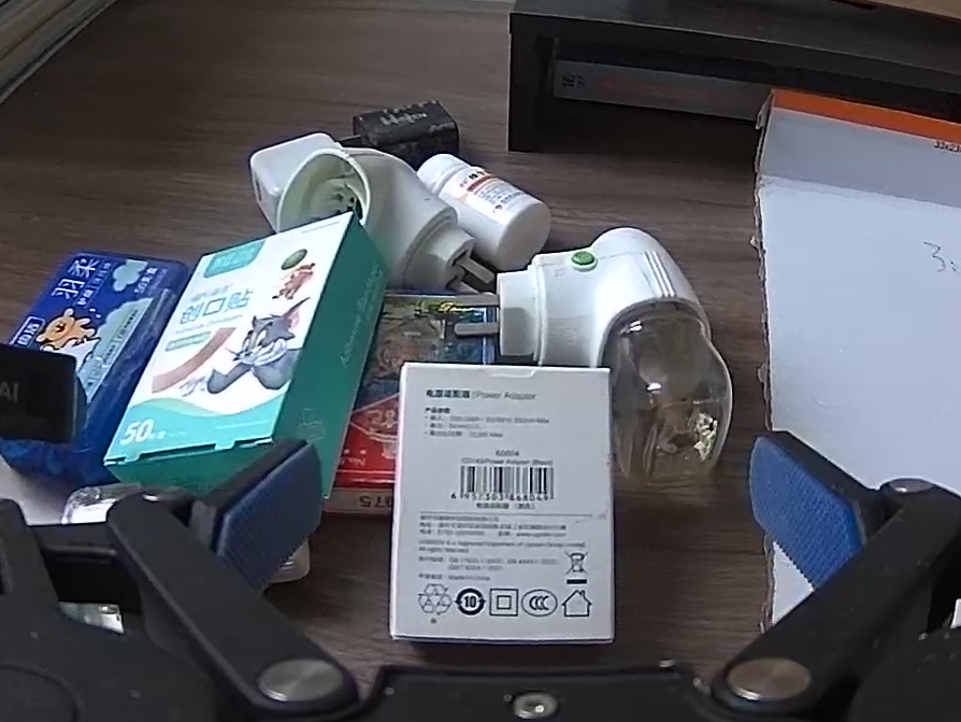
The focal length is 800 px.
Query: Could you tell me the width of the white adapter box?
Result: 2.3 in
